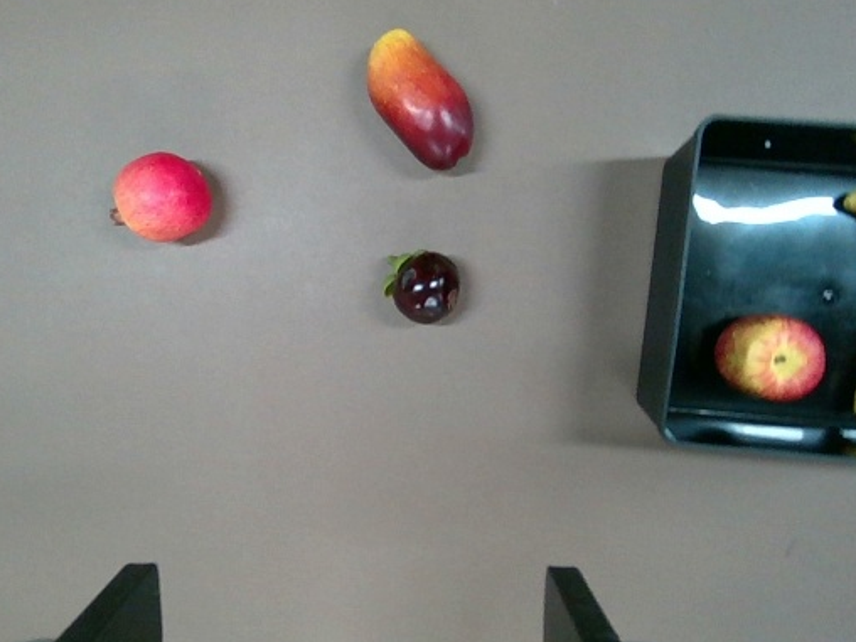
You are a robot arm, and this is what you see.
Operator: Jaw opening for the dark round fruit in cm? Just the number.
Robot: 6.0
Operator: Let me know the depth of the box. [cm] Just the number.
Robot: 55.9
